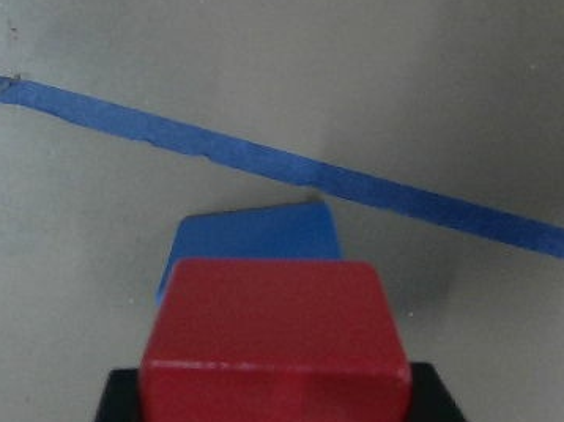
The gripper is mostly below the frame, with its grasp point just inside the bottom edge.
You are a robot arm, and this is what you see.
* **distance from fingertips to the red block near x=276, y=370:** 2.6 centimeters
